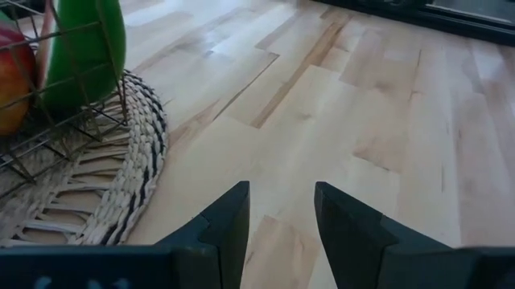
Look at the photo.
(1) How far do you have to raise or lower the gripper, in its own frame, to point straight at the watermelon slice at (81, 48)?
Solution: up 5.8 cm
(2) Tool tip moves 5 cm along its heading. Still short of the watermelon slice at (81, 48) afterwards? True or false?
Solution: true
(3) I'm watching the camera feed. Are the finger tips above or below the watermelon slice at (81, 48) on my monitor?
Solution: below
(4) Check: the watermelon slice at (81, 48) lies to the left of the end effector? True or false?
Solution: true
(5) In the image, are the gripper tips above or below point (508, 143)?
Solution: below
